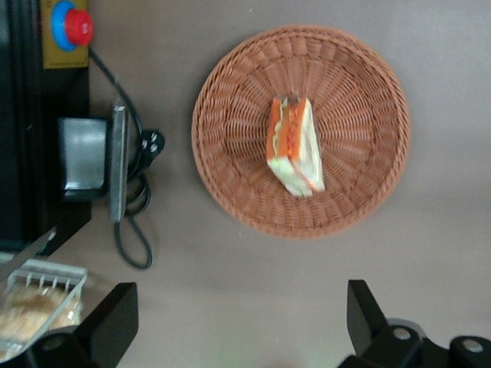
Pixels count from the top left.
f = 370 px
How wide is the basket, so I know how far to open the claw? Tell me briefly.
The true width of the basket is 0.296 m.
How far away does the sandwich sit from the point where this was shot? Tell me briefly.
The sandwich sits 0.415 m from the camera.
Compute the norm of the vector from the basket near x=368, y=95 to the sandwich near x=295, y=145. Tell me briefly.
The basket and the sandwich are 0.162 m apart.
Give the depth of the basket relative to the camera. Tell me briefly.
The basket appears at a camera distance of 0.517 m.
